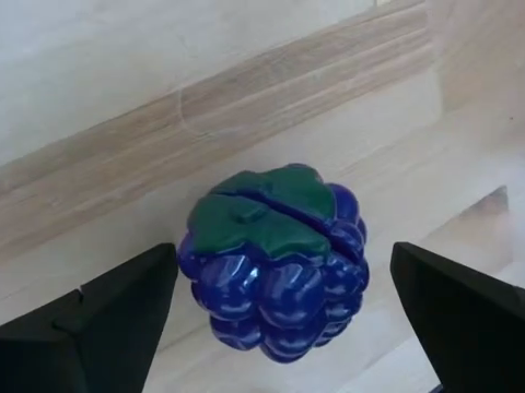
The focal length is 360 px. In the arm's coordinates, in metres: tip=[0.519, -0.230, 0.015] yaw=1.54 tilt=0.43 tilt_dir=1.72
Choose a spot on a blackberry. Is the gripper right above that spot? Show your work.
Blackberry: pixel (272, 273)
Going straight down, the gripper lands at: (286, 261)
Offset right in the picture ≈ -0.016 m
Offset up in the picture ≈ 0.010 m (measured parallel to the ground, though from here the point appears below the landing spot)
Picture right, in the arm's axes = (cos(yaw), sin(yaw)) = (cos(1.54), sin(1.54)) = (0.031, 1.000)
Picture up, in the arm's axes = (-sin(yaw), cos(yaw)) = (-1.000, 0.031)
Move = offset right × picture right + offset up × picture up = -0.016 × (0.031, 1.000) + 0.010 × (-1.000, 0.031) = (-0.010, -0.016) m
Goal = tip + move = (0.519, -0.230) + (-0.010, -0.016) = (0.509, -0.246) m
Distance to move = √((-0.010)² + (-0.016)²) = 0.019 m
Lined up (within 0.02 m)? 0.019 < 0.02, so yes
